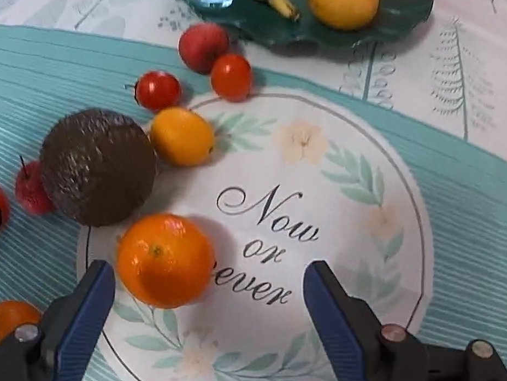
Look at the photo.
### If I poke the yellow-orange round fruit at column 163, row 255 on its right side, will it slide toward the centre of the photo?
no

### Is the left half of the image free of the yellow-orange round fruit at column 163, row 255?
no

